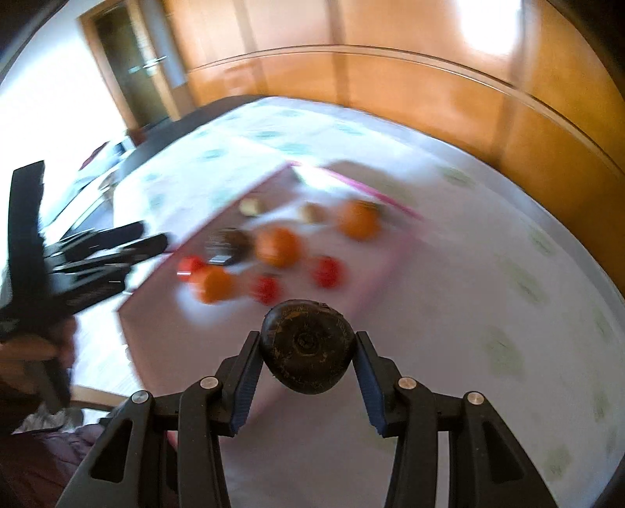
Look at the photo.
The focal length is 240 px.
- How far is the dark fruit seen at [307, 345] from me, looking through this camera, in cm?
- 10.2 cm
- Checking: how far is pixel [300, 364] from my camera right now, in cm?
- 9.9 cm
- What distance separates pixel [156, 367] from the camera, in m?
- 0.199 m
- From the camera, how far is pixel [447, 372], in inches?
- 6.7 in
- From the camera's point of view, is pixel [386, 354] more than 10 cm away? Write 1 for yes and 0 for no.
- 1
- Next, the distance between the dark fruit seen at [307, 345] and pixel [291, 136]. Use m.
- 0.420 m
